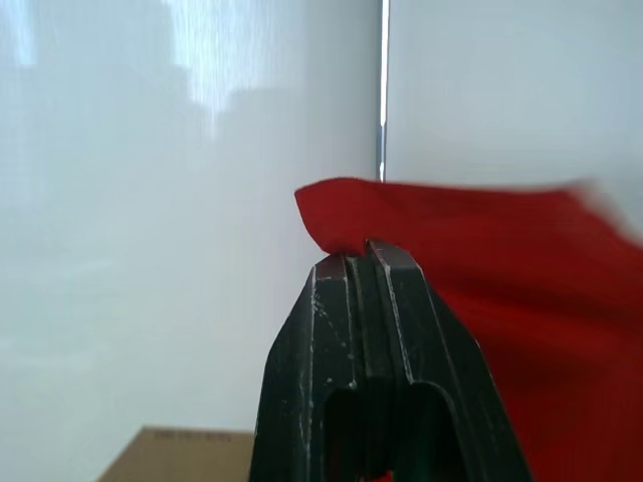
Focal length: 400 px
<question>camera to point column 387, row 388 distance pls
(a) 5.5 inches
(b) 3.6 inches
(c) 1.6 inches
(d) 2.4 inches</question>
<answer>d</answer>
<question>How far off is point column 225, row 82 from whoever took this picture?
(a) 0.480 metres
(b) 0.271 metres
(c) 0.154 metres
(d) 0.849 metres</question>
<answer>a</answer>
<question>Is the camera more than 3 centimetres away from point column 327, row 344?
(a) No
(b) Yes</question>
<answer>b</answer>
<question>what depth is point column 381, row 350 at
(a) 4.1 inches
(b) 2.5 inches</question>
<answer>b</answer>
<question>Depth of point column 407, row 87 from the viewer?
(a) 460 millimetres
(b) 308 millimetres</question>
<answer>a</answer>
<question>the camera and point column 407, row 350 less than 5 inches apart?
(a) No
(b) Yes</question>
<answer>b</answer>
